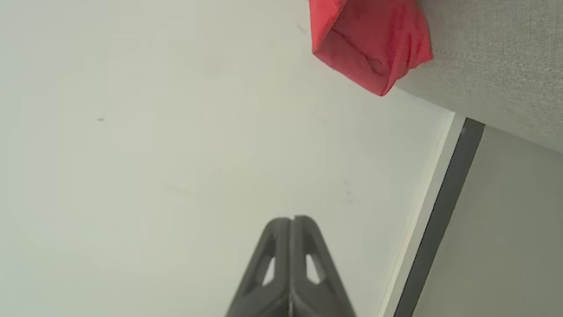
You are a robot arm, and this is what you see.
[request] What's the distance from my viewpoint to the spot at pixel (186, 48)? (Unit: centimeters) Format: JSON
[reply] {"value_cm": 57.8}
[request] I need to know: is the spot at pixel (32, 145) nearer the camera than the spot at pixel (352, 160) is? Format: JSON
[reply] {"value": true}
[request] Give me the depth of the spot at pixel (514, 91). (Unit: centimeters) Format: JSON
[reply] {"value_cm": 22.5}
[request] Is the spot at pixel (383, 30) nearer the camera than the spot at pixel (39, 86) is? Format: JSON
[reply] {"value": true}
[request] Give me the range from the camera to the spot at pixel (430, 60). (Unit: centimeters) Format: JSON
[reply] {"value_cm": 30.4}
